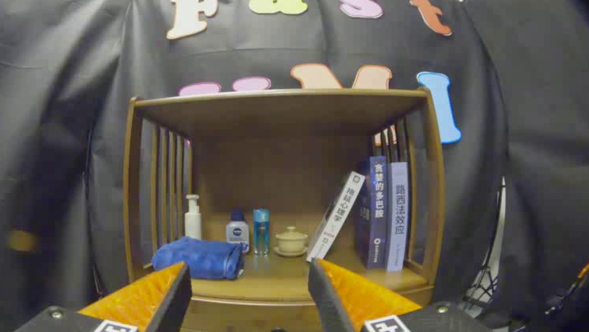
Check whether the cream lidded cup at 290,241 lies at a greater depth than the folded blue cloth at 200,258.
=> yes
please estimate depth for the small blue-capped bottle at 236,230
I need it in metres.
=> Roughly 0.655 metres.
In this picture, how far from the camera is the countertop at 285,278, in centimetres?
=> 47.1 centimetres from the camera.
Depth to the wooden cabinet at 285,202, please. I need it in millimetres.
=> Close to 740 millimetres.
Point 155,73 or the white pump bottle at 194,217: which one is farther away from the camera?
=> Point 155,73, by depth.
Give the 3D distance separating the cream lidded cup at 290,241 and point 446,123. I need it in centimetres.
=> About 76.2 centimetres.
